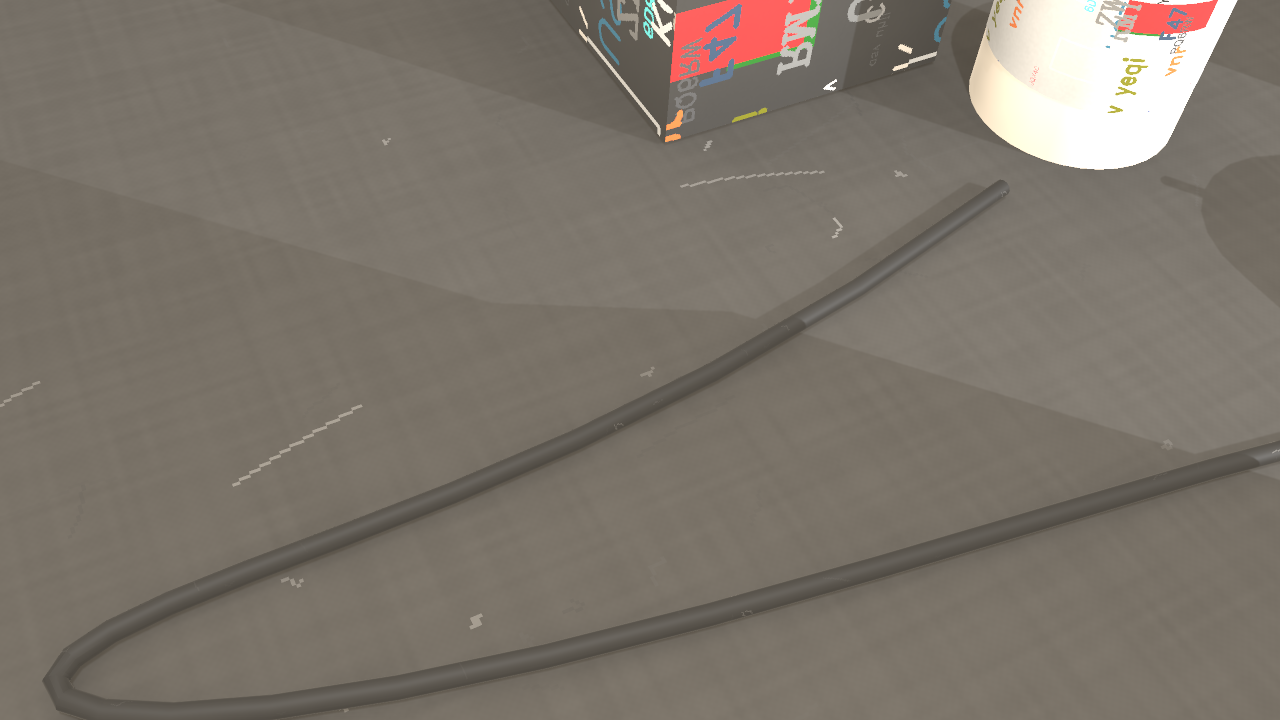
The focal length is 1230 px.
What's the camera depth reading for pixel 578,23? 281 millimeters
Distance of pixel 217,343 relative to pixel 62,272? 36 millimeters
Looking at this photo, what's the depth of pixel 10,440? 204 millimeters
